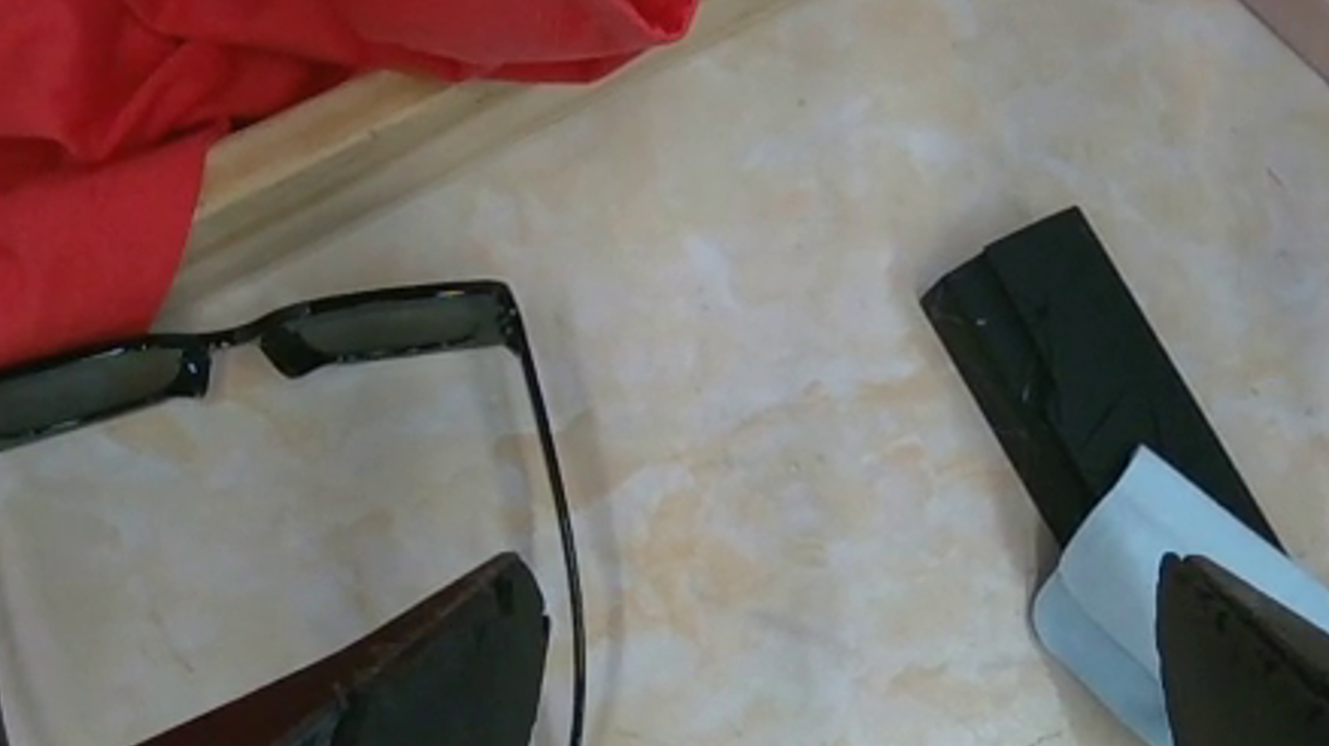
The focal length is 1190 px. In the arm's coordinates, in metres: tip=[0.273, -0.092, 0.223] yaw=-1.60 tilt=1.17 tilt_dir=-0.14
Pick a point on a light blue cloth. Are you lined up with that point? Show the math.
Light blue cloth: pixel (1093, 614)
Going straight down, the gripper lands at: (677, 694)
Gap right in the picture ≈ 0.122 m
Gap up in the picture ≈ 0.025 m
Picture right, in the arm's axes = (cos(yaw), sin(yaw)) = (cos(-1.60), sin(-1.60)) = (-0.029, -1.000)
Picture up, in the arm's axes = (-sin(yaw), cos(yaw)) = (1.000, -0.029)
Move = gap right × picture right + gap up × picture up = 0.122 × (-0.029, -1.000) + 0.025 × (1.000, -0.029) = (0.021, -0.123) m
New position = tip + move = (0.273, -0.092) + (0.021, -0.123) = (0.294, -0.215) m
Distance to move = √(0.021² + (-0.123)²) = 0.125 m
Lined up (within 0.02 m)? 0.125 ≥ 0.02, so no
